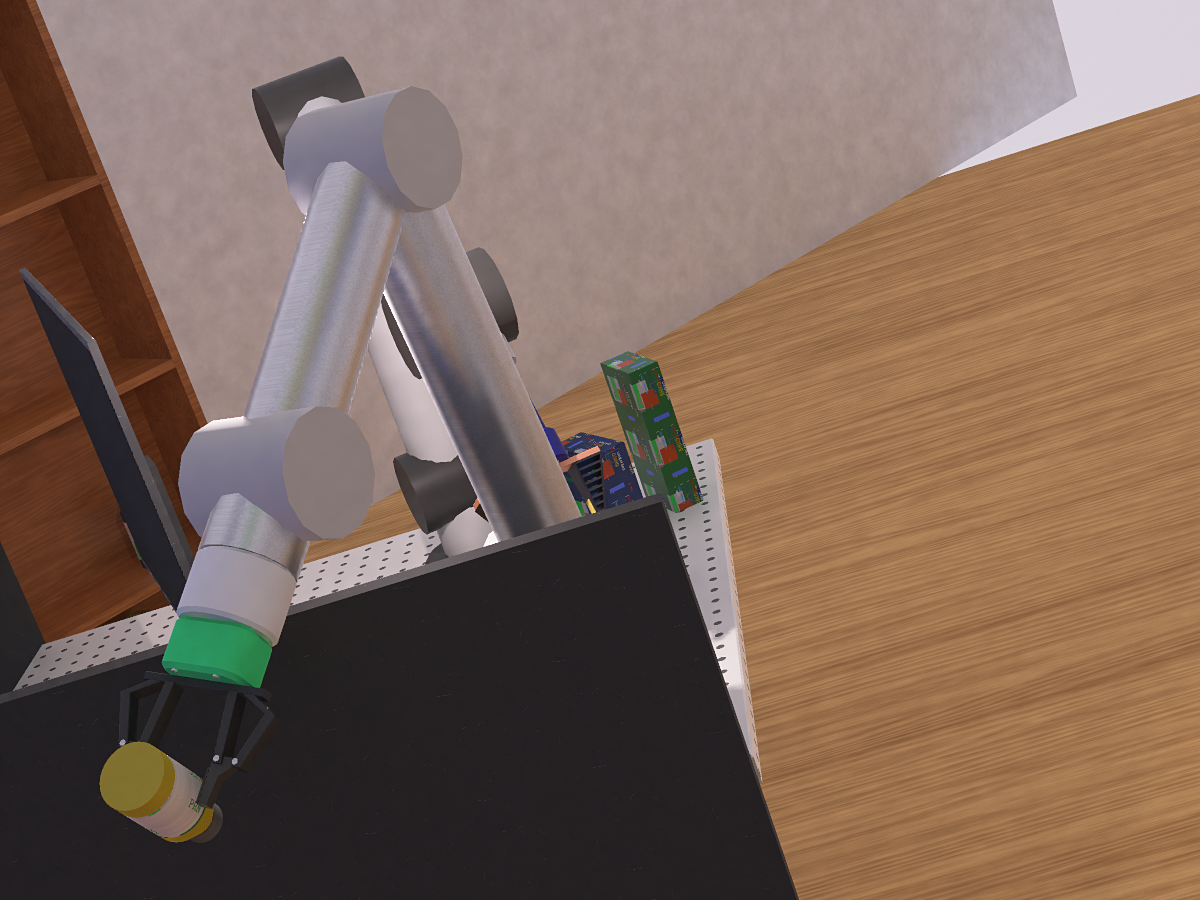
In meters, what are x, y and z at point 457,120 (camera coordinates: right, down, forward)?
(-0.361, -0.834, 5.441)

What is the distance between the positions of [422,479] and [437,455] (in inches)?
1.25

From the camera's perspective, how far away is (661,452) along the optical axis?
2.403m

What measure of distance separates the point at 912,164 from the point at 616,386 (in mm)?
4257

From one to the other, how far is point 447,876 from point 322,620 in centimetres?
23.4

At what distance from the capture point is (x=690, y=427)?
5078mm

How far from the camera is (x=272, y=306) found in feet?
16.800

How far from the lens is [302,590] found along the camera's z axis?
259.4 cm

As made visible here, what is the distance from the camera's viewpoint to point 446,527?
2402mm

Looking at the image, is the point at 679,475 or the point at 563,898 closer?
the point at 563,898

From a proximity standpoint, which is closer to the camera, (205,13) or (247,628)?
(247,628)

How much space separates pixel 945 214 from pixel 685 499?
153.17 inches

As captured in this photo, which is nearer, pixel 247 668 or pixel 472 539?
pixel 247 668

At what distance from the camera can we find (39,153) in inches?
127.63

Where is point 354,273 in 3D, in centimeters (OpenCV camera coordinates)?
(-18.5, -13.3, 162.3)

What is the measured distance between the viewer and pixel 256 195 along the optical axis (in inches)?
200.10

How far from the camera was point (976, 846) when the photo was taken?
9.683 ft

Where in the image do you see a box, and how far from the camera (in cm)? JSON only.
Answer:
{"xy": [652, 430], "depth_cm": 239.4}
